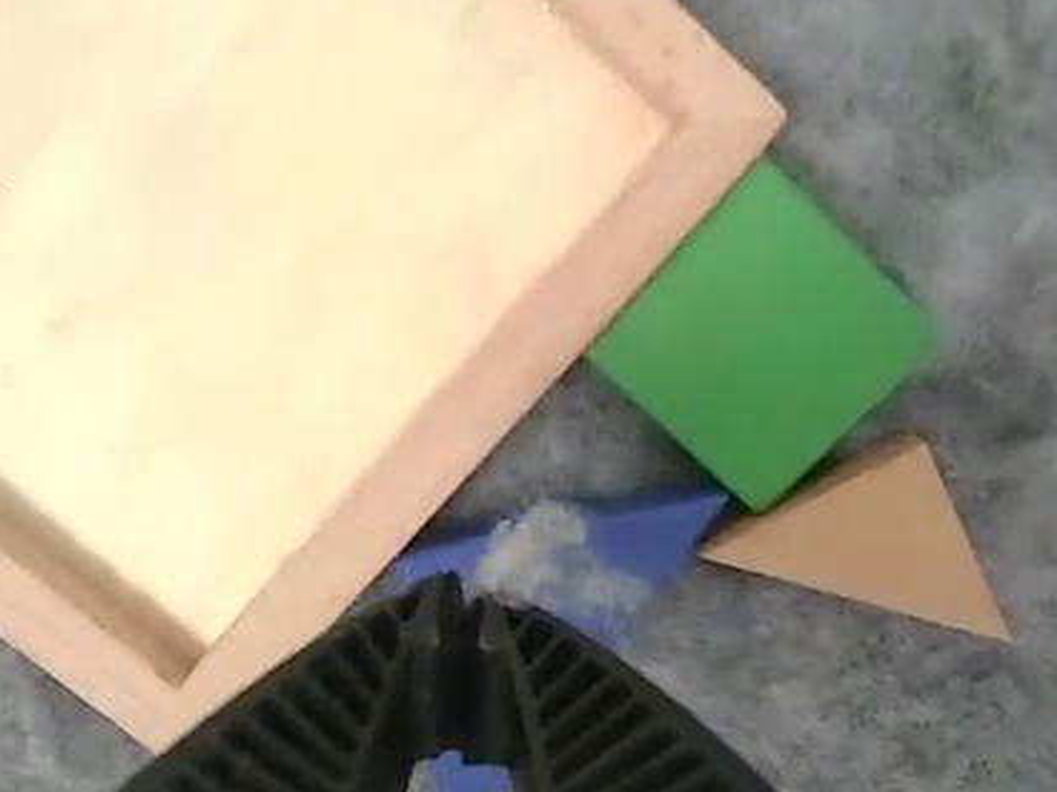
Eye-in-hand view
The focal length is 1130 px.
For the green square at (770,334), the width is 3.6 centimeters.
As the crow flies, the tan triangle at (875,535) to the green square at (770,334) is 3.3 centimeters.
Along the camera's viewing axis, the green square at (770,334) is 16.0 centimeters out.
